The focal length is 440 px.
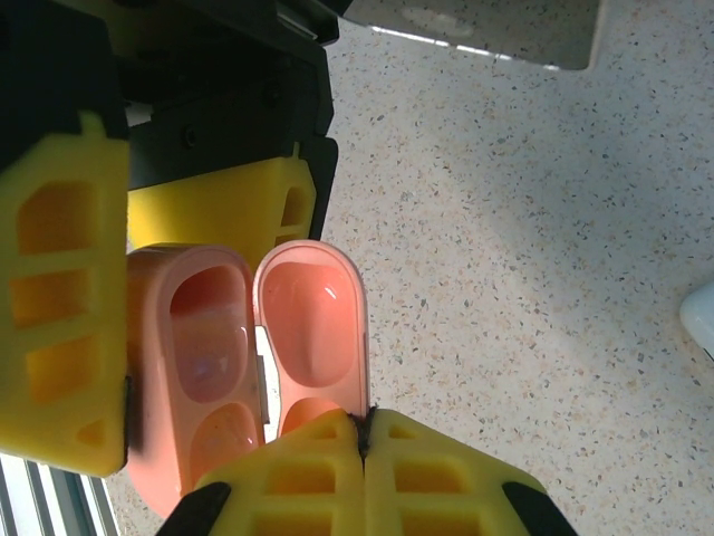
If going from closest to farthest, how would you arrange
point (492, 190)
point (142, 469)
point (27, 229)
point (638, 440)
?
point (27, 229) → point (142, 469) → point (638, 440) → point (492, 190)

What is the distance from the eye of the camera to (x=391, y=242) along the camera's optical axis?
0.949 feet

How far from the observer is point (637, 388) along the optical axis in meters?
0.236

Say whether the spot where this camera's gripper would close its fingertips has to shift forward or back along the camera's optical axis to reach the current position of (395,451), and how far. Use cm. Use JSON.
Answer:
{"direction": "back", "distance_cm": 2.2}

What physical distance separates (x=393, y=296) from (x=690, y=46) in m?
0.241

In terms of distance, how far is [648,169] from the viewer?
0.259 metres

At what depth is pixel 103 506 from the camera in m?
0.298

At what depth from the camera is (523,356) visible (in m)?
0.254

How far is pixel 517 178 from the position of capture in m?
0.278

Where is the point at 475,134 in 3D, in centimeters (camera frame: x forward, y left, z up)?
(29.1, -7.8, 9.2)

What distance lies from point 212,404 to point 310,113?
0.067 metres

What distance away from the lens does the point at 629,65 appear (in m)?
0.276

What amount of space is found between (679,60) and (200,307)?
326 millimetres

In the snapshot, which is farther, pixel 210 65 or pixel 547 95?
pixel 547 95

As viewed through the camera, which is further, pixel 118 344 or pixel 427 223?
pixel 427 223

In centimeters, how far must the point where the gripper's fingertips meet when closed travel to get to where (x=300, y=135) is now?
6.8

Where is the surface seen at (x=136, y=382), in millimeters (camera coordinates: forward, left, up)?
(79, 41, -20)

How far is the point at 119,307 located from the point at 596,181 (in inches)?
10.84

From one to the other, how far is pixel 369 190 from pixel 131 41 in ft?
0.745

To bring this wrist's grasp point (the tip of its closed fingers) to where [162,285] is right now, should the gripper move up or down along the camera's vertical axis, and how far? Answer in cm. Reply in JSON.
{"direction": "up", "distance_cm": 3.2}

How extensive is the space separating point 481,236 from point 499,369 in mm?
82

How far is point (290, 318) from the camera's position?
86 mm

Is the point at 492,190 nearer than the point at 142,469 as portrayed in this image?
No

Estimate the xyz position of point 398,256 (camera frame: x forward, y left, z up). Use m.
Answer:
(0.286, -0.026, 0.011)

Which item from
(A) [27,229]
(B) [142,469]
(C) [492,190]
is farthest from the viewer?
(C) [492,190]

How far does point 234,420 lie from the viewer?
89 millimetres

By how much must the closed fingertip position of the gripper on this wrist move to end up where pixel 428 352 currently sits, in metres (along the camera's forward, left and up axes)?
(0.175, -0.042, -0.014)
